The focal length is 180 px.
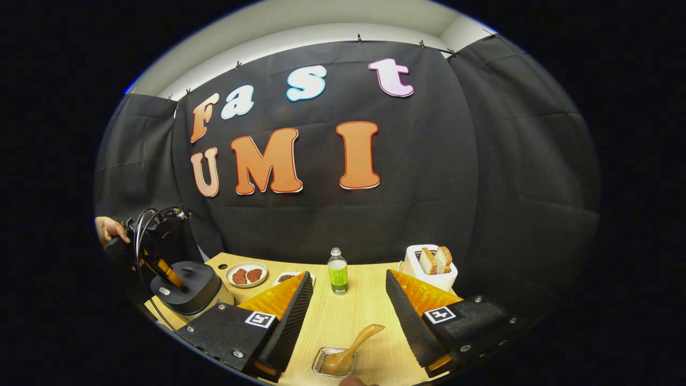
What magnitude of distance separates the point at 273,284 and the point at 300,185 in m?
0.480

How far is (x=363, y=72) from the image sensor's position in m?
0.599

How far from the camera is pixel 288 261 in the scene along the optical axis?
787mm

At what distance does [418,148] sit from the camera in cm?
64.3

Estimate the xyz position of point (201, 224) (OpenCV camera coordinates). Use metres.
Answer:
(-0.860, 0.193, 0.733)

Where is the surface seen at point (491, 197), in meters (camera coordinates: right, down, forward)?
(0.653, 0.006, 0.552)

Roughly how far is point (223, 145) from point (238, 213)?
0.413m

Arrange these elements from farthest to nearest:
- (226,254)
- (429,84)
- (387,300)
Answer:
1. (226,254)
2. (429,84)
3. (387,300)

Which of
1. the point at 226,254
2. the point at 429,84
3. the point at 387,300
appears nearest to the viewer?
the point at 387,300

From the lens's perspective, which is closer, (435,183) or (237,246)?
(435,183)

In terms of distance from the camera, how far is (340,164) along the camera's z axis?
67.7 cm

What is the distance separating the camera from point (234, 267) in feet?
2.041

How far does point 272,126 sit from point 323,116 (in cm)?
23.6

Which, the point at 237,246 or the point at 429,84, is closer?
the point at 429,84

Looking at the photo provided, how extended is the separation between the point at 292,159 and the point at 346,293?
0.631 metres

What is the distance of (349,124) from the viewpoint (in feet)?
2.114

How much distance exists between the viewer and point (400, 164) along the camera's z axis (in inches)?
26.01

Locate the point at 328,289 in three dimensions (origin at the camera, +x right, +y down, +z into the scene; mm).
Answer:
(-62, 389, 543)

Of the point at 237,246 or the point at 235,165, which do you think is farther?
the point at 237,246

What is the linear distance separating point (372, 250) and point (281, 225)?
440mm

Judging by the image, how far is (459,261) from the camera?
706mm

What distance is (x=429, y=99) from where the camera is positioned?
23.58 inches

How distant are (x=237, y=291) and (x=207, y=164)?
75.5 cm
